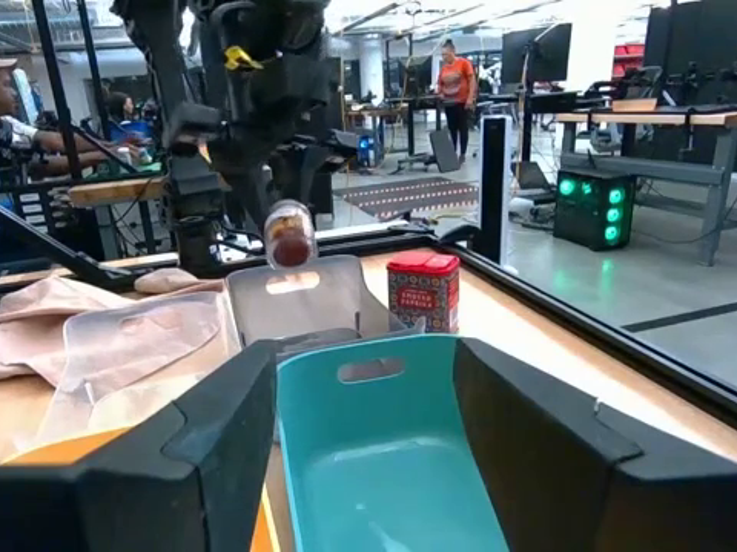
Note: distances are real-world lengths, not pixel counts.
Work out how far the spot at 659,65 is from the spot at 446,100.
Somewhere around 1.72 metres.

Work out how far the spot at 525,264 is from the spot at 634,299.
Somewhere around 0.72 metres.

Work out how far the spot at 585,85 is from the spot at 172,80.
Somewhere around 3.72 metres.

In this picture, how far from the camera is the spot at 659,65?
About 3.42 metres.

Which of the spot at 634,299 and the spot at 358,497 is the camera farther from?
The spot at 634,299.

Are the camera and the spot at 585,85 more than 6 metres apart? (Y/N)
N

Need depth of the spot at 446,100 from the camera.
The spot at 446,100 sits about 4.65 metres away.

